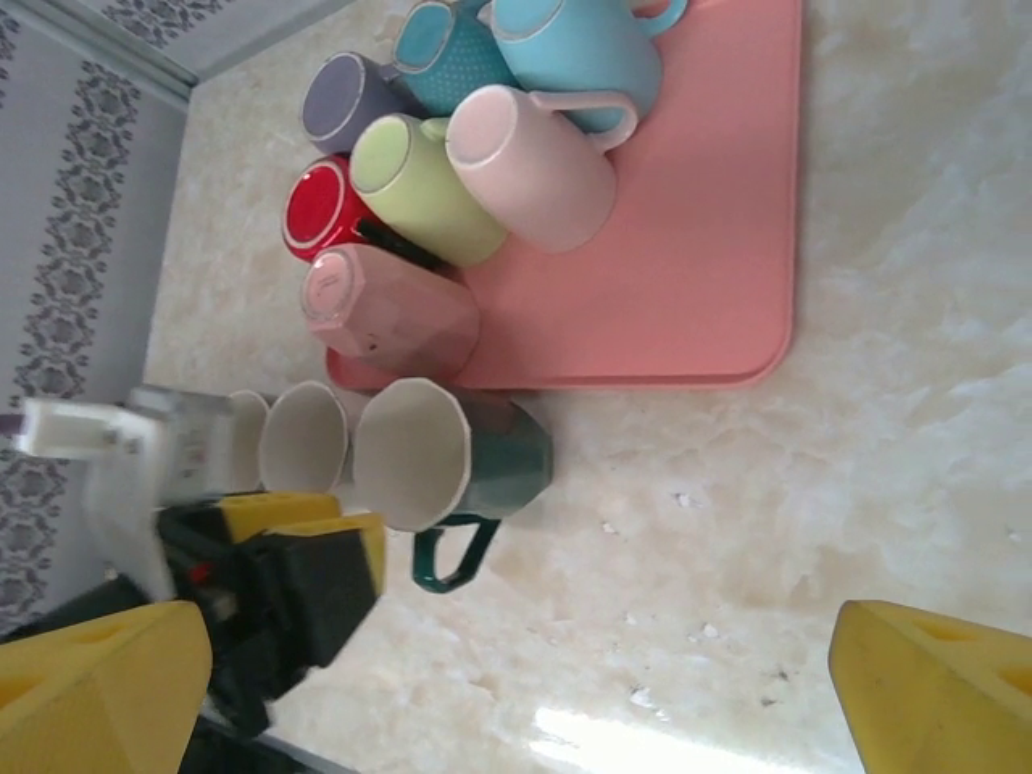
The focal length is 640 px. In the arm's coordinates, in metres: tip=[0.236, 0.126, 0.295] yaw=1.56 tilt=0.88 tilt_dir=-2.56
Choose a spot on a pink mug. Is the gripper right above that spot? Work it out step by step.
Pink mug: at (542, 176)
Where the gripper would land: (827, 574)
Error right in the image: about -0.117 m
Error up in the image: about 0.230 m
Image right, in the arm's axes = (cos(yaw), sin(yaw)) = (cos(1.56), sin(1.56)) = (0.011, 1.000)
Image up, in the arm's axes = (-sin(yaw), cos(yaw)) = (-1.000, 0.011)
Move = error right * image right + error up * image up = -0.117 * (0.011, 1.000) + 0.230 * (-1.000, 0.011) = (-0.231, -0.114) m
Target = tip + move = (0.236, 0.126) + (-0.231, -0.114) = (0.005, 0.012) m
Length of the move = sqrt((-0.231)^2 + (-0.114)^2) = 0.258 m
Lined up (within 0.02 m)? 0.258 >= 0.02, so no
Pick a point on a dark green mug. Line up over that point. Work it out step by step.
Dark green mug: at (445, 458)
Where the gripper would land: (827, 574)
Error right in the image: about -0.170 m
Error up in the image: about 0.062 m
Image right, in the arm's axes = (cos(yaw), sin(yaw)) = (cos(1.56), sin(1.56)) = (0.011, 1.000)
Image up, in the arm's axes = (-sin(yaw), cos(yaw)) = (-1.000, 0.011)
Move = error right * image right + error up * image up = -0.170 * (0.011, 1.000) + 0.062 * (-1.000, 0.011) = (-0.064, -0.169) m
Target = tip + move = (0.236, 0.126) + (-0.064, -0.169) = (0.172, -0.043) m
Length of the move = sqrt((-0.064)^2 + (-0.169)^2) = 0.181 m
Lined up to begin with (within 0.02 m)? 0.181 >= 0.02, so no
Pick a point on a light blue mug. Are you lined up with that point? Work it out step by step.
Light blue mug: at (560, 44)
Where the gripper would land: (827, 574)
Error right in the image: about -0.091 m
Error up in the image: about 0.294 m
Image right, in the arm's axes = (cos(yaw), sin(yaw)) = (cos(1.56), sin(1.56)) = (0.011, 1.000)
Image up, in the arm's axes = (-sin(yaw), cos(yaw)) = (-1.000, 0.011)
Move = error right * image right + error up * image up = -0.091 * (0.011, 1.000) + 0.294 * (-1.000, 0.011) = (-0.295, -0.088) m
Target = tip + move = (0.236, 0.126) + (-0.295, -0.088) = (-0.059, 0.038) m
Length of the move = sqrt((-0.295)^2 + (-0.088)^2) = 0.308 m
Lined up (within 0.02 m)? 0.308 >= 0.02, so no
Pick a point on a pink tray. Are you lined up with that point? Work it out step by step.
Pink tray: at (674, 299)
Where the gripper would land: (827, 574)
Error right in the image: about -0.068 m
Error up in the image: about 0.164 m
Image right, in the arm's axes = (cos(yaw), sin(yaw)) = (cos(1.56), sin(1.56)) = (0.011, 1.000)
Image up, in the arm's axes = (-sin(yaw), cos(yaw)) = (-1.000, 0.011)
Move = error right * image right + error up * image up = -0.068 * (0.011, 1.000) + 0.164 * (-1.000, 0.011) = (-0.165, -0.066) m
Target = tip + move = (0.236, 0.126) + (-0.165, -0.066) = (0.071, 0.060) m
Length of the move = sqrt((-0.165)^2 + (-0.066)^2) = 0.178 m
Lined up (within 0.02 m)? 0.178 >= 0.02, so no
